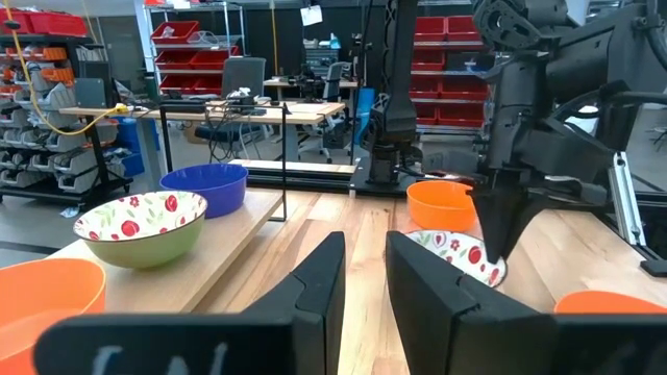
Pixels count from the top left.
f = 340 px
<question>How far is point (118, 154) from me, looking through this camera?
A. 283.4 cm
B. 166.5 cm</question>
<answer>A</answer>
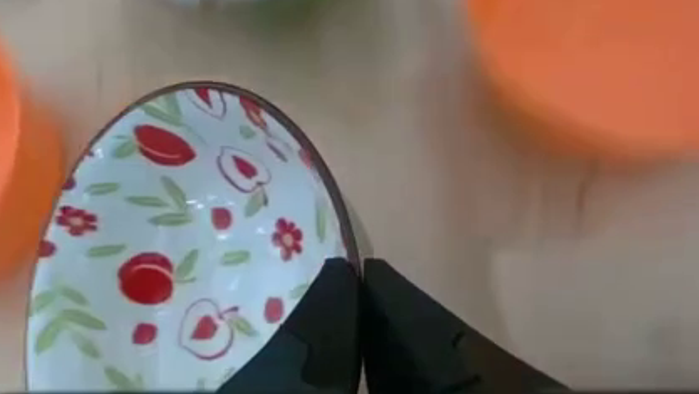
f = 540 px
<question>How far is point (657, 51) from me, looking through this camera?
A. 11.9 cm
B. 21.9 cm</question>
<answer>B</answer>
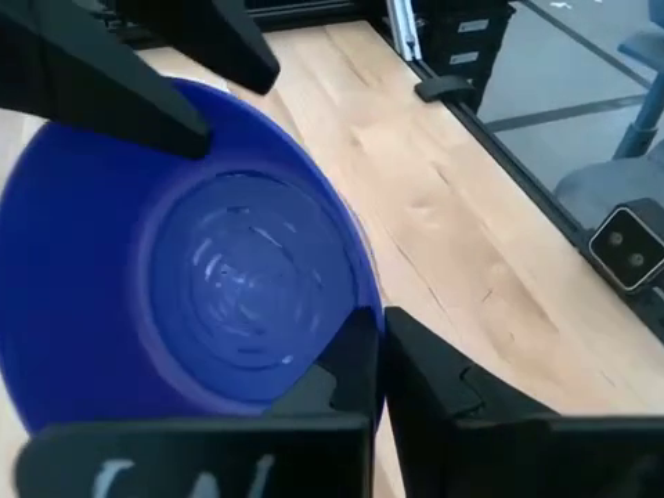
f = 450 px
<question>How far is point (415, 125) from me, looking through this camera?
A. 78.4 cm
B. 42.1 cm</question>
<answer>B</answer>
